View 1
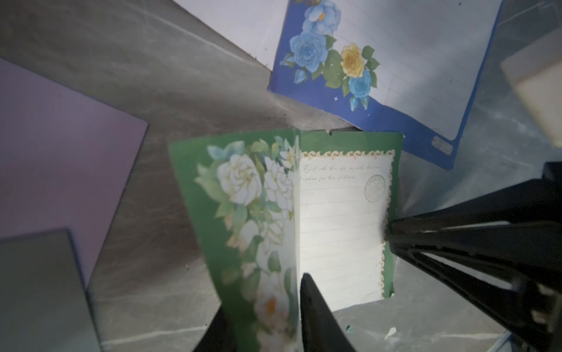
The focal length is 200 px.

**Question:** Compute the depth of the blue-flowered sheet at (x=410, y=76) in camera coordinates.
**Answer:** The depth at the blue-flowered sheet at (x=410, y=76) is 14.3 centimeters.

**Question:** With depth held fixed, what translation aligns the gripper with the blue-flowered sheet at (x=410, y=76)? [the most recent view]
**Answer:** In the wrist camera view, aligning the jaws with the blue-flowered sheet at (x=410, y=76) takes a move of 9.8 centimeters to the right and 8.2 centimeters up.

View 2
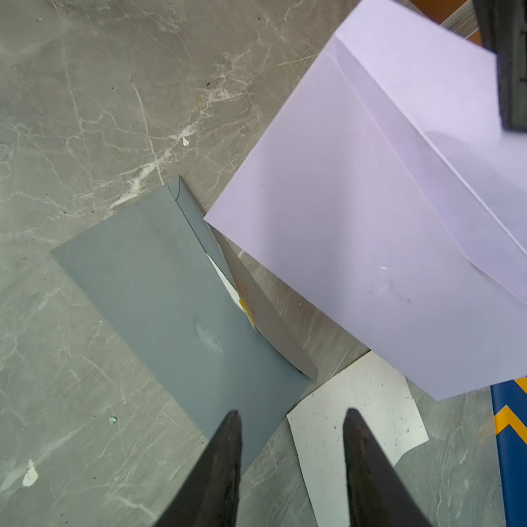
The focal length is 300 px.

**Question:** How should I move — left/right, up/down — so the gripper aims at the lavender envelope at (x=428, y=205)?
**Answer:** Before approaching the lavender envelope at (x=428, y=205), the arm must first move 6.1 centimeters to the right and 4.7 centimeters up.

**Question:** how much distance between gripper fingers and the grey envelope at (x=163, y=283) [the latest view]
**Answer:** The separation between the fingertips and the grey envelope at (x=163, y=283) measures 18.1 centimeters.

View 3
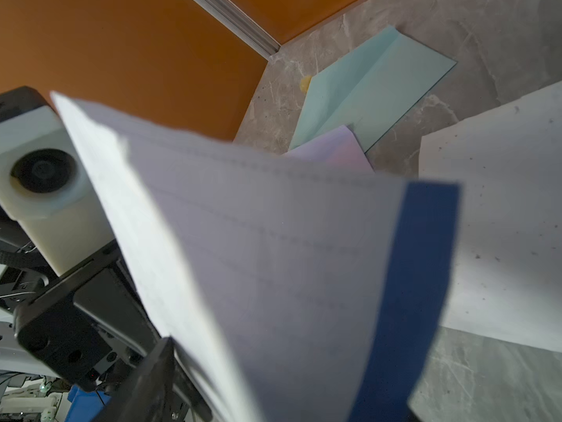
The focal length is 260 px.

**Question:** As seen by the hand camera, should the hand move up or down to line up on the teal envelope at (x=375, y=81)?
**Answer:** In this camera frame, the fingers aim at the teal envelope at (x=375, y=81) once they move up.

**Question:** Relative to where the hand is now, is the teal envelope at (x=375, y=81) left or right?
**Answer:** Compared with the jaws, the teal envelope at (x=375, y=81) is off to the right.

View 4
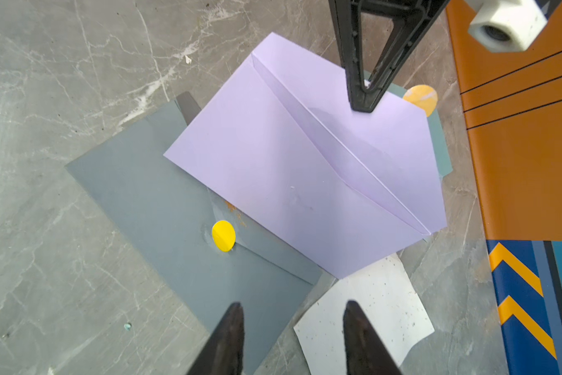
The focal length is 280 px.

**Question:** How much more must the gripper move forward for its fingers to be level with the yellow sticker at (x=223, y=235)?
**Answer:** Along the tool axis, the yellow sticker at (x=223, y=235) sits beyond the tool tip by 13.3 centimeters.

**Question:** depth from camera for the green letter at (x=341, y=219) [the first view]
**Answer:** The distance from the camera to the green letter at (x=341, y=219) is 14.0 centimeters.

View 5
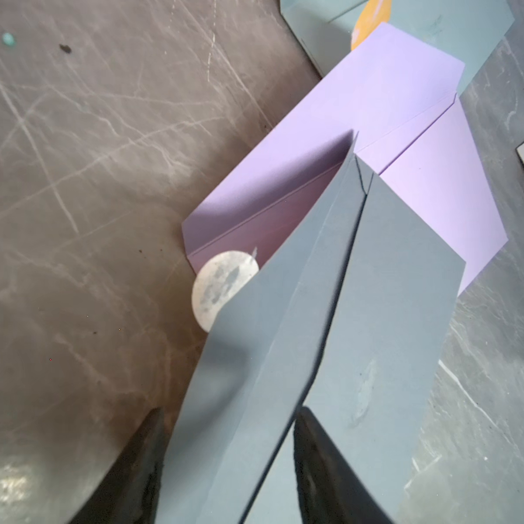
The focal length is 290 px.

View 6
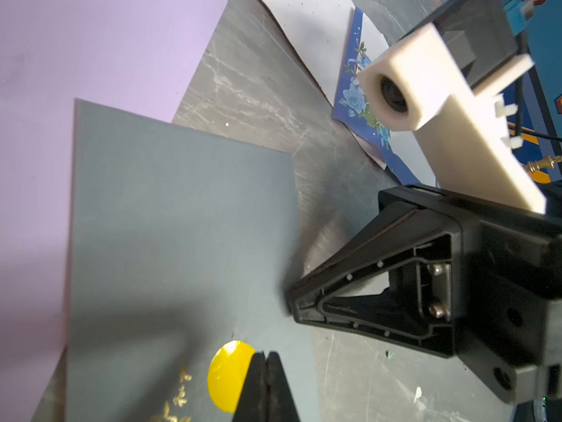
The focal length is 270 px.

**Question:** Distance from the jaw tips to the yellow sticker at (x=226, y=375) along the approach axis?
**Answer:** Looking down the gripper's axis, the fingertips are behind the yellow sticker at (x=226, y=375) by 1.1 centimeters.

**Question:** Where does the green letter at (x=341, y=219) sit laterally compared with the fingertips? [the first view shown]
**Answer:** The left/right gap between the gripper fingers and the green letter at (x=341, y=219) measures 4.7 centimeters to the right.

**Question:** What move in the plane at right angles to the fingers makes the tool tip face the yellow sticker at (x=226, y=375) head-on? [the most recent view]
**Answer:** Aiming the tool tip at the yellow sticker at (x=226, y=375) without moving forward requires 1.7 centimeters to the left and 2.1 centimeters down.

